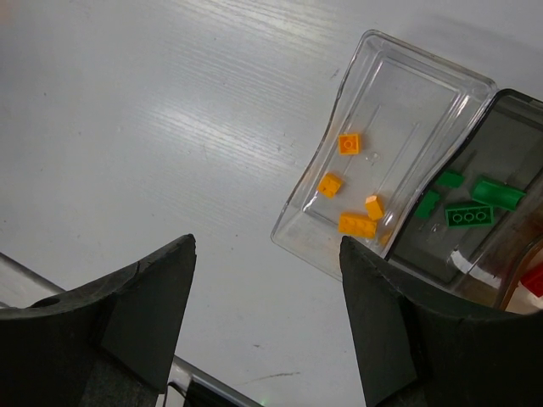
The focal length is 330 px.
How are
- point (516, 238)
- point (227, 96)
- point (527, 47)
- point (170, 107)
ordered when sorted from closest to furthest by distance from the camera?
point (527, 47), point (516, 238), point (227, 96), point (170, 107)

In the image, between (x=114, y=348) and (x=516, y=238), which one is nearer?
(x=114, y=348)

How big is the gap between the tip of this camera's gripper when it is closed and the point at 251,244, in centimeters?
20.0

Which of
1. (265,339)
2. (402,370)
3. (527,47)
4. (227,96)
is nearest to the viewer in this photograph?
(402,370)

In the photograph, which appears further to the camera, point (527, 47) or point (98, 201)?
point (98, 201)

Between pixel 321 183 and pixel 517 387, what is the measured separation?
246 millimetres

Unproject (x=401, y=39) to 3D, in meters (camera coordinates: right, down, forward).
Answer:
(0.090, -0.118, 0.240)

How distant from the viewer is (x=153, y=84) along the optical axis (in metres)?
0.323

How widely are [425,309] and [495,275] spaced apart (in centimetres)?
25.4

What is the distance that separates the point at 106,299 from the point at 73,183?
394 millimetres

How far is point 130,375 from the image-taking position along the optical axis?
0.284 ft

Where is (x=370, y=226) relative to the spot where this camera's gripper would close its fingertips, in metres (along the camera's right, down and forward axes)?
(0.083, 0.003, 0.132)

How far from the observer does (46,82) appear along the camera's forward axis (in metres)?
0.369

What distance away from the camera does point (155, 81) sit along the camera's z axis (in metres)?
0.321

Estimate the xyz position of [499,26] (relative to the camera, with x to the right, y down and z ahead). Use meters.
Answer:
(0.147, -0.117, 0.219)

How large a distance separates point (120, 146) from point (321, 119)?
0.226 metres

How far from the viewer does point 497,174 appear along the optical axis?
0.247m

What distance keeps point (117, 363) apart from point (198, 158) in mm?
269

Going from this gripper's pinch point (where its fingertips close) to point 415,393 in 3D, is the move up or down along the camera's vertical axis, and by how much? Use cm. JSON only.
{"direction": "down", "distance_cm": 2.3}

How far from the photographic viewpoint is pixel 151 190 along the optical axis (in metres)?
0.368

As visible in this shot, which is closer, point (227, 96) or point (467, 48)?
point (467, 48)

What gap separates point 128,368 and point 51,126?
1.319ft

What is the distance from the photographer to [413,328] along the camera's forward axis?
6.6 cm

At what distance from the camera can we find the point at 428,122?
252 mm

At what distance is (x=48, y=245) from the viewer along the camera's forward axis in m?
0.466

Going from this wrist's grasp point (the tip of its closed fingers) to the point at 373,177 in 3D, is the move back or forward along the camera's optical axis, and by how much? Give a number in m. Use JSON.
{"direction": "forward", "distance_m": 0.131}

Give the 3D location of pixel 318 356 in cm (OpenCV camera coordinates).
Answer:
(4.4, 17.0, 36.5)
